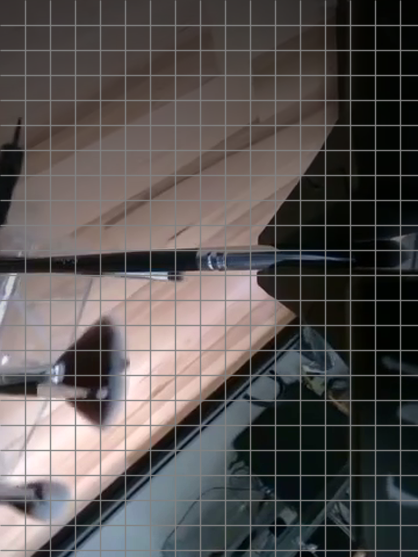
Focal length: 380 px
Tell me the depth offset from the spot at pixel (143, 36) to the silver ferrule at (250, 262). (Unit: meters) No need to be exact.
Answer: -0.13
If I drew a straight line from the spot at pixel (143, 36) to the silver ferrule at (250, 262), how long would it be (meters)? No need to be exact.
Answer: 0.20
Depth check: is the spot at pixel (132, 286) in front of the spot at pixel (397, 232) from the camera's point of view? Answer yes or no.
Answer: No.
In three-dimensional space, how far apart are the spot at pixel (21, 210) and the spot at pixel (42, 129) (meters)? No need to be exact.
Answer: 0.05
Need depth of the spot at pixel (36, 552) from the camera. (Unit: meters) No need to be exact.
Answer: 0.34
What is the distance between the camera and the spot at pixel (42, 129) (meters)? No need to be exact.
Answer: 0.21
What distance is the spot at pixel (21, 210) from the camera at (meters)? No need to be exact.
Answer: 0.22
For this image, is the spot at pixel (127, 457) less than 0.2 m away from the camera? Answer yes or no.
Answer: No.
